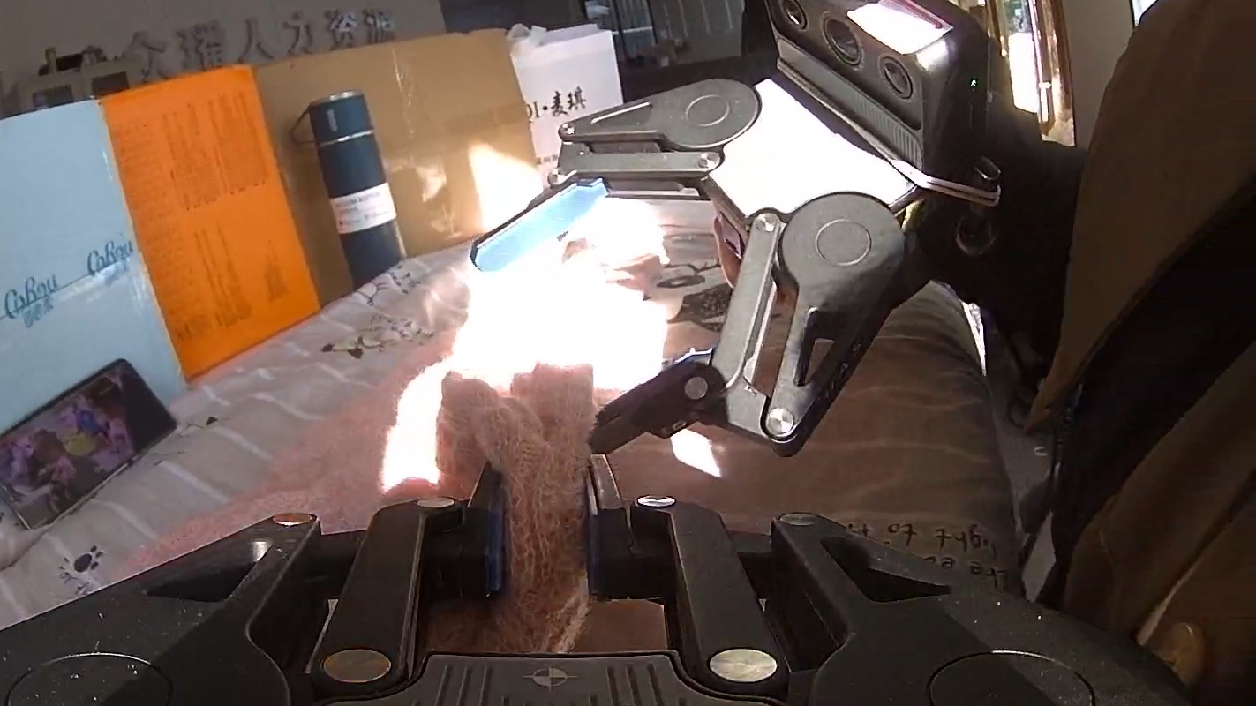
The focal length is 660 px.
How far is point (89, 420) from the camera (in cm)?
37.7
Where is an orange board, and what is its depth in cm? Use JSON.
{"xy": [219, 241], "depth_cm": 56.9}
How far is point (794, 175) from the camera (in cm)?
20.9
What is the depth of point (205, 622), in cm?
6.2
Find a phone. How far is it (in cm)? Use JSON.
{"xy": [52, 460], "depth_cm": 33.7}
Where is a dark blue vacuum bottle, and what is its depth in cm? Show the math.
Pixel: (351, 165)
Endpoints: (329, 195), (385, 179)
Apparent size = √((385 − 329)² + (195 − 179)²) = 58 px
Real size ≈ 5.9 cm
Depth = focal length × real size / apparent size = 660 × 5.9 / 58 = 67.1 cm
